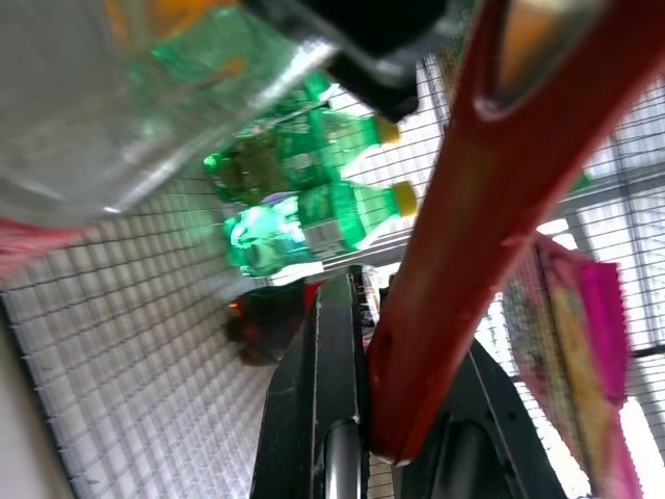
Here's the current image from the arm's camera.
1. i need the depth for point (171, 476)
Around 217 mm
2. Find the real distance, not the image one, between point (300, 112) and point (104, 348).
Around 232 mm
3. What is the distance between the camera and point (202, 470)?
Around 244 mm
